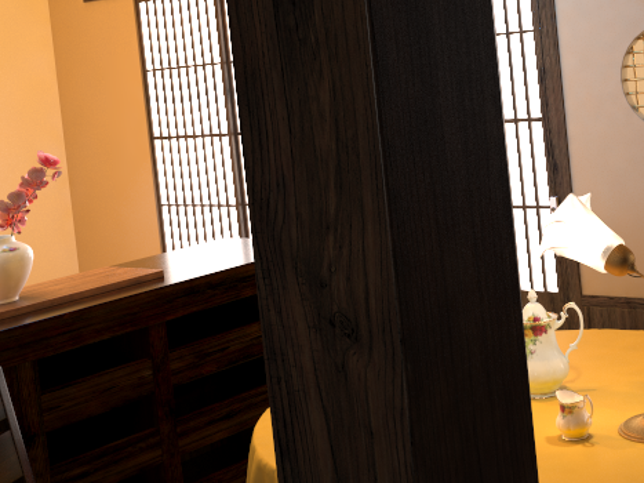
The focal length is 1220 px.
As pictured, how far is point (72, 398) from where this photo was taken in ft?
10.6

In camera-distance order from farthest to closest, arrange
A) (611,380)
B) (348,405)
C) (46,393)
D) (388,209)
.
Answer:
(46,393) → (611,380) → (348,405) → (388,209)

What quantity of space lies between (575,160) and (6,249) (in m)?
2.61

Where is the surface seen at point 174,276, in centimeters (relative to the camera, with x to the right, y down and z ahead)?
(-41, 10, 354)

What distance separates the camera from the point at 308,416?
0.69 metres

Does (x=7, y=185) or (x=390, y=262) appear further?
(x=7, y=185)

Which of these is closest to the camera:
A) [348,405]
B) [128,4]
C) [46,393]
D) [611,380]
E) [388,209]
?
[388,209]

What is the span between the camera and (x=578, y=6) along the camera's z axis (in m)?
4.90

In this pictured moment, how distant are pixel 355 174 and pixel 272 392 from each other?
15cm

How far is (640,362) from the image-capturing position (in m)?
3.11

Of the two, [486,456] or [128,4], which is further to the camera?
[128,4]

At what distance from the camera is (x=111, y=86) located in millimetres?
7097

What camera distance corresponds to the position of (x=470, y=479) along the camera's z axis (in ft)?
2.23

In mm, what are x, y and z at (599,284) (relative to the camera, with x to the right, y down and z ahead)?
(1160, 185, 5089)

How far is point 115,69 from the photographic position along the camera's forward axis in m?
7.05

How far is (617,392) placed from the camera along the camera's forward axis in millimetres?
2880

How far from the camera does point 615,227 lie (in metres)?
4.98

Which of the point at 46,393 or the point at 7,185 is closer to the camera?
the point at 46,393

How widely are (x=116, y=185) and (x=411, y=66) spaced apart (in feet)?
22.0

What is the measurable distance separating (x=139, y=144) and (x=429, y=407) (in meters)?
6.48

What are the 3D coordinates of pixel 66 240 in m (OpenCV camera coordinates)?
(-1.52, -0.01, 7.54)

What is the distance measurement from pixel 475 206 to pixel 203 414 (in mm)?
2945

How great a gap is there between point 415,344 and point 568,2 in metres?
4.51
